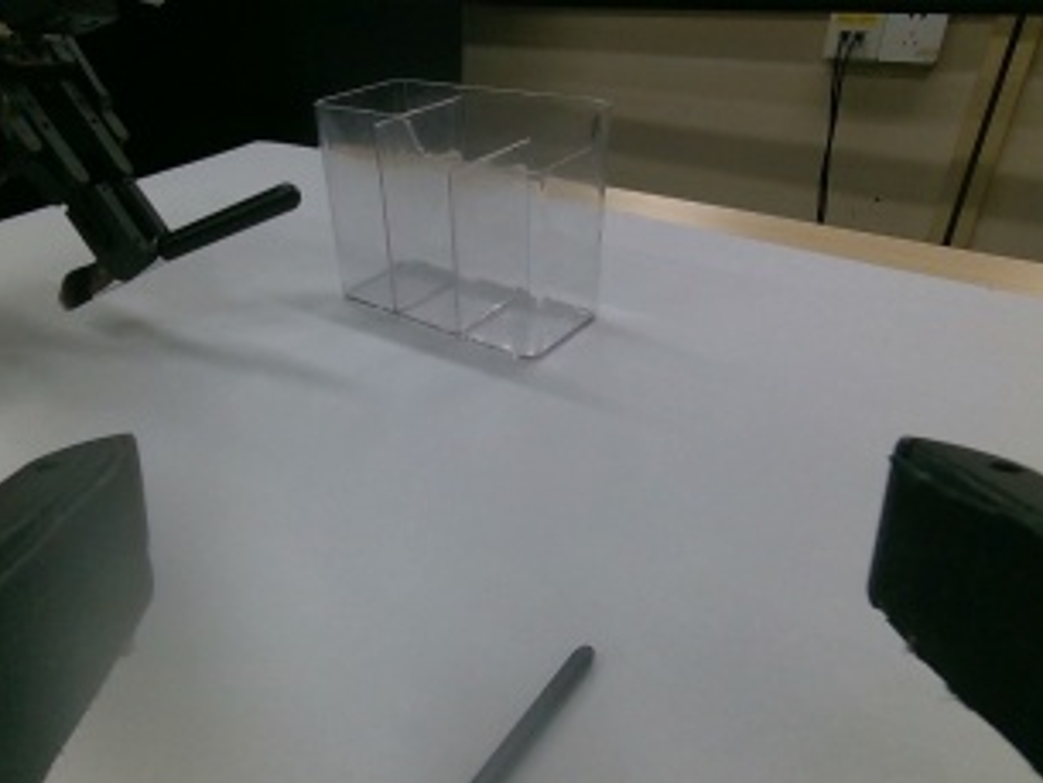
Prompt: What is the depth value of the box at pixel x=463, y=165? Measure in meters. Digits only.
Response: 0.302

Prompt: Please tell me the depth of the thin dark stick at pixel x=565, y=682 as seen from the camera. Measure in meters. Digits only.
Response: 0.194

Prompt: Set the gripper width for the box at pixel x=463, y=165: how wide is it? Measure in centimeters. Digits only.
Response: 13.0

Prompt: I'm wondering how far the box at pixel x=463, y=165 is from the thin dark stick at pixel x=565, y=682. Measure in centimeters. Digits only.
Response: 20.3

